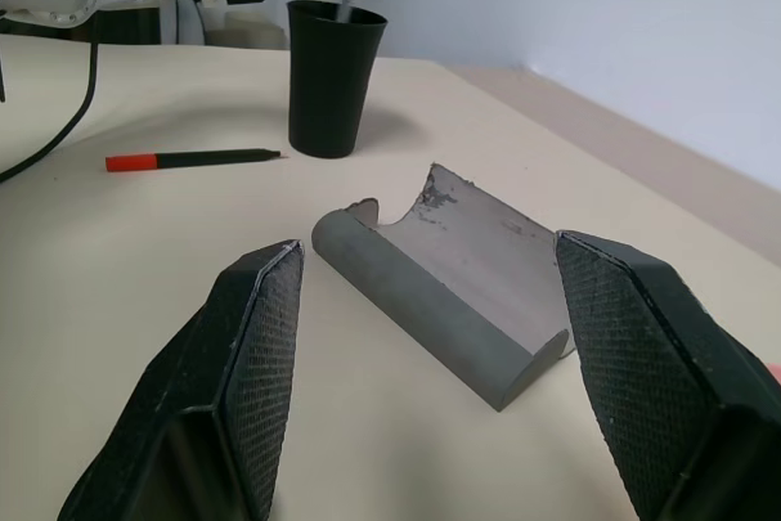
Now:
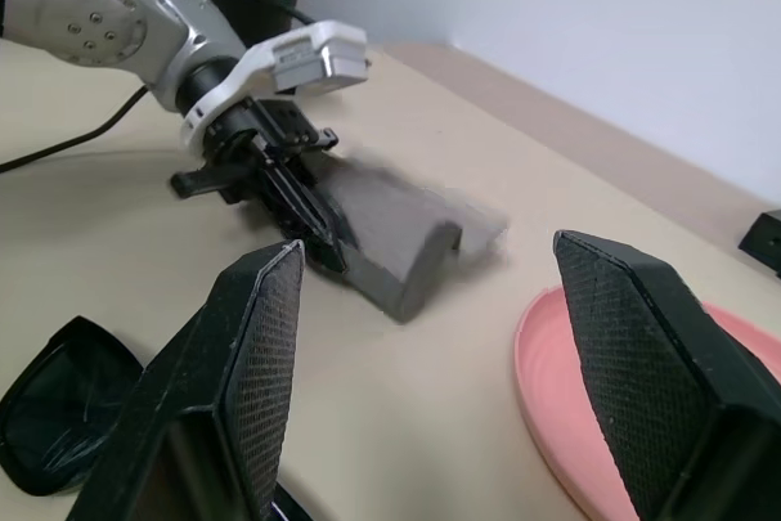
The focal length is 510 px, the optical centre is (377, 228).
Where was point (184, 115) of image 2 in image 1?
moved
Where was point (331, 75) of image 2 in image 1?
moved
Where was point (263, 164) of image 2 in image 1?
moved
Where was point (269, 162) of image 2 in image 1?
moved
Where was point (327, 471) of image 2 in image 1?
out of view
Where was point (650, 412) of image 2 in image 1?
on the gripper
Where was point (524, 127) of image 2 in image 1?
[611, 162]
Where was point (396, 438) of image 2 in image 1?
out of view
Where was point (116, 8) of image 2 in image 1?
moved
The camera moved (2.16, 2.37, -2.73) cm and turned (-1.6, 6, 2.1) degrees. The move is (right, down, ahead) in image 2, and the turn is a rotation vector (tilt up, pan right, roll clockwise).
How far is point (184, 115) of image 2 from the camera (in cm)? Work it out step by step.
Match in image 1: it moved, so can't triangulate
Depth by eye ≈ 30.8 cm
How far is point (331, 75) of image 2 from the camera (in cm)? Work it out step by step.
Match in image 1: it moved, so can't triangulate
Depth by eye ≈ 25.7 cm
